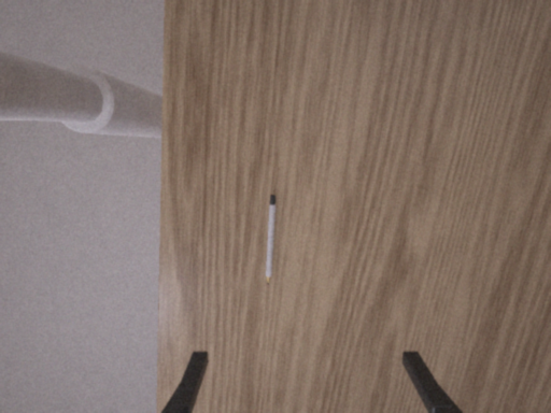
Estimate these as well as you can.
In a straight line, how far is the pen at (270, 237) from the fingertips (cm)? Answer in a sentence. The pen at (270, 237) sits 29.3 centimetres from the gripper's fingertips.
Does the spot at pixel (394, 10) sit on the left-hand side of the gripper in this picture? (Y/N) N
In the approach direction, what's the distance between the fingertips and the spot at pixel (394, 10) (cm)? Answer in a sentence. The spot at pixel (394, 10) lies ahead of the gripper tips, along the gripper axis, by 30.5 centimetres.
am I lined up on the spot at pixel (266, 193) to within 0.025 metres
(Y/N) N
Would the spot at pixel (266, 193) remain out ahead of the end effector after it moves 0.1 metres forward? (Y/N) Y
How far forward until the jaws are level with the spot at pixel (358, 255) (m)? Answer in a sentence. The approach-axis offset between the TCP and the spot at pixel (358, 255) is 0.293 metres.
